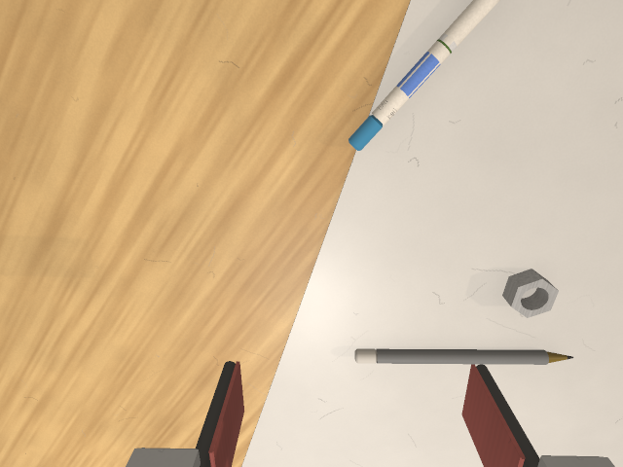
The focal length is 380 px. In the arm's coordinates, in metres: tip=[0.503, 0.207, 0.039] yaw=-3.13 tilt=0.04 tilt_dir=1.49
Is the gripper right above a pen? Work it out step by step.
Pen: pixel (458, 356)
Spot straight below the gripper: (341, 264)
Error right in the image ≈ 0.062 m
Error up in the image ≈ -0.052 m
Image right, in the arm's axes = (cos(yaw), sin(yaw)) = (cos(-3.13), sin(-3.13)) = (-1.000, -0.012)
Image up, in the arm's axes = (-sin(yaw), cos(yaw)) = (0.012, -1.000)
Move = error right × image right + error up × image up = 0.062 × (-1.000, -0.012) + (-0.052) × (0.012, -1.000) = (-0.063, 0.051) m
New position = tip + move = (0.503, 0.207) + (-0.063, 0.051) = (0.440, 0.258) m
Length of the move = √((-0.063)² + 0.051²) = 0.081 m
Lined up (within 0.02 m)? 0.081 ≥ 0.02, so no
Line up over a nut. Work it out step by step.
Nut: pixel (533, 301)
Spot straight below the gripper: (341, 264)
Error right in the image ≈ 0.095 m
Error up in the image ≈ -0.018 m
Image right, in the arm's axes = (cos(yaw), sin(yaw)) = (cos(-3.13), sin(-3.13)) = (-1.000, -0.012)
Image up, in the arm's axes = (-sin(yaw), cos(yaw)) = (0.012, -1.000)
Move = error right × image right + error up × image up = 0.095 × (-1.000, -0.012) + (-0.018) × (0.012, -1.000) = (-0.095, 0.017) m
New position = tip + move = (0.503, 0.207) + (-0.095, 0.017) = (0.408, 0.224) m
Length of the move = √((-0.095)² + 0.017²) = 0.097 m
Already lined up (within 0.02 m)? 0.097 ≥ 0.02, so no
